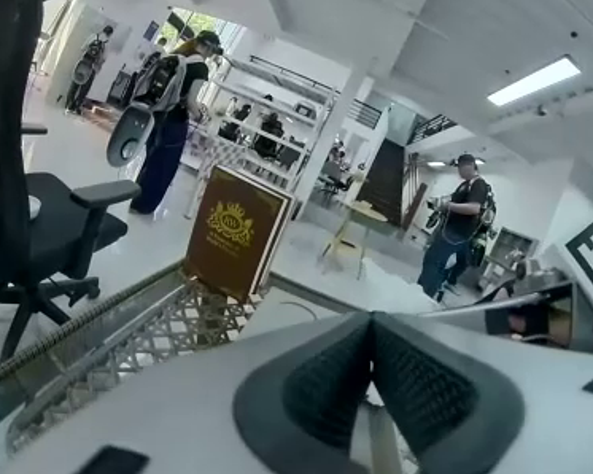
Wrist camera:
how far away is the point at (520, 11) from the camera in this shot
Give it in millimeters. 842 mm
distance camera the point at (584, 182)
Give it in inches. 76.8 in
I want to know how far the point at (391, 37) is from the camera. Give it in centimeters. 214.7 cm
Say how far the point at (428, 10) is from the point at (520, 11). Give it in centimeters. 94.6 cm
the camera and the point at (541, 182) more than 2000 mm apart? yes
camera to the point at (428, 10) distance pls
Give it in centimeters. 149.1 cm
